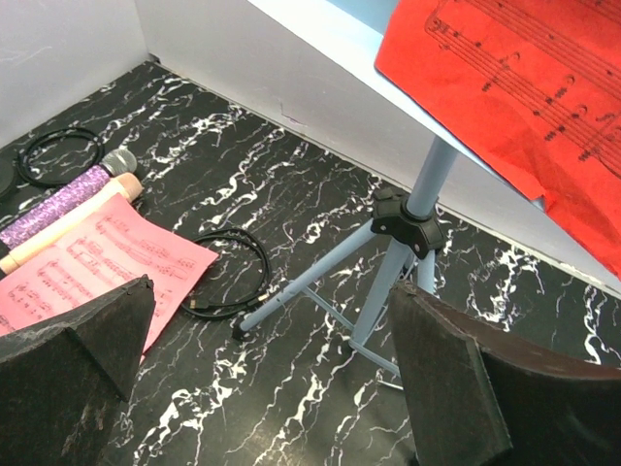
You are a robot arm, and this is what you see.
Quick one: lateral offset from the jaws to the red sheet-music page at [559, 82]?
107 mm right
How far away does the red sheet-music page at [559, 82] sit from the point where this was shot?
152 mm
